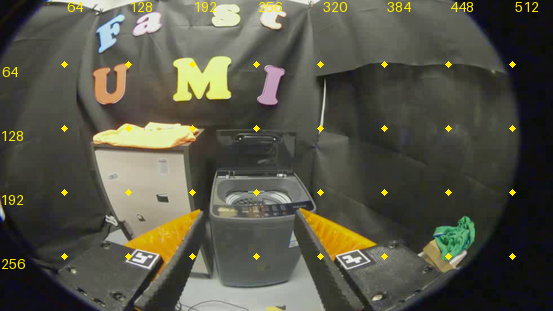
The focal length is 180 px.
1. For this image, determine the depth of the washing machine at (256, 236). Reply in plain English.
57.1 cm from the camera.
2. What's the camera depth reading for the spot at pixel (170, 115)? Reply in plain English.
I'd say 93.8 cm.
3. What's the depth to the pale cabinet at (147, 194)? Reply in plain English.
49.8 cm.
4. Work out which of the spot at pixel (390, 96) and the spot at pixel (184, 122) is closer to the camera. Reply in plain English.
The spot at pixel (390, 96) is the nearer one.
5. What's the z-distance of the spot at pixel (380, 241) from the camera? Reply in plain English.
Its depth is about 73.6 cm.
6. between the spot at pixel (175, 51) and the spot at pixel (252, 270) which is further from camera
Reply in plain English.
The spot at pixel (175, 51) is deeper.
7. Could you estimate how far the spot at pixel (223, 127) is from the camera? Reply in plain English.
Maybe 108.2 cm.
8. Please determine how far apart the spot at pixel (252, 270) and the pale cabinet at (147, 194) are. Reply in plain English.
About 57.8 cm.
